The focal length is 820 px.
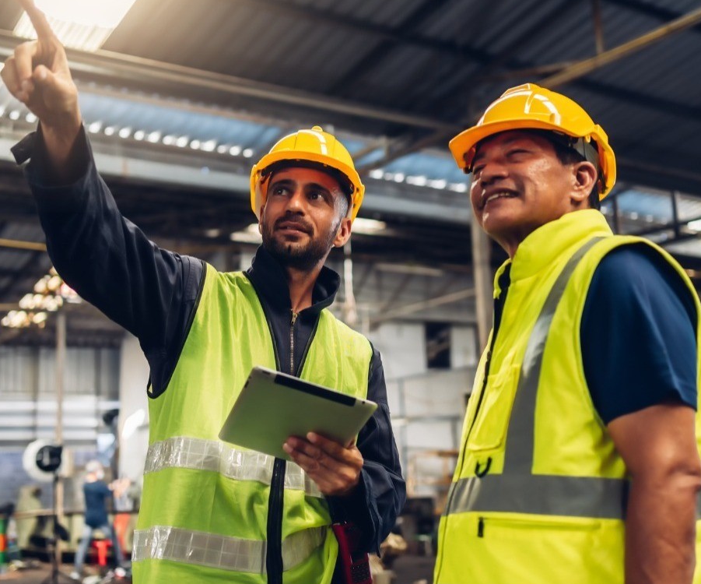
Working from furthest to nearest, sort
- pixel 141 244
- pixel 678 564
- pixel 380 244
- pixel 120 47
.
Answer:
pixel 380 244
pixel 120 47
pixel 141 244
pixel 678 564

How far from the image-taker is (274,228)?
2.68 metres

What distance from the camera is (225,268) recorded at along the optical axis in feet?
48.7

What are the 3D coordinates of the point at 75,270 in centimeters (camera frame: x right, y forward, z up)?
(-69, 204, 5)

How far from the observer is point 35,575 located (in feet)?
50.6

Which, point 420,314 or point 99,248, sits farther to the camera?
point 420,314

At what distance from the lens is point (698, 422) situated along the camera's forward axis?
5.58 feet

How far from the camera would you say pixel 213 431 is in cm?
225

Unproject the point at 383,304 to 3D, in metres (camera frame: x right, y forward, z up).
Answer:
(0.80, 20.14, -0.29)

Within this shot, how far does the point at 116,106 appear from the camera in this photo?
10.0m

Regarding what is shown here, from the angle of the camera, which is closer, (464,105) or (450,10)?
(450,10)

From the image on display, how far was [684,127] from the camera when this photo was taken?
37.3 feet

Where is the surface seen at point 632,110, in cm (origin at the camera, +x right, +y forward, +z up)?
(367, 1072, 237)

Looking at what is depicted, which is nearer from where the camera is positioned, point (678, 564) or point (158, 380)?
point (678, 564)

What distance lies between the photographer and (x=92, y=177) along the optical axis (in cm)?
197

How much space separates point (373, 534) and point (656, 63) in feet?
28.9

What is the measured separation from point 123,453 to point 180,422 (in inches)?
855

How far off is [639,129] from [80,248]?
34.6 feet

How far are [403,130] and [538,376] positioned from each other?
30.3ft

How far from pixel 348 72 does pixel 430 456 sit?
39.9ft

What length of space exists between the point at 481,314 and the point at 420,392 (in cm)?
1032

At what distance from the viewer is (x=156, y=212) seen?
12.8 metres

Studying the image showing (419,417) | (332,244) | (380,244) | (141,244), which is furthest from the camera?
(419,417)
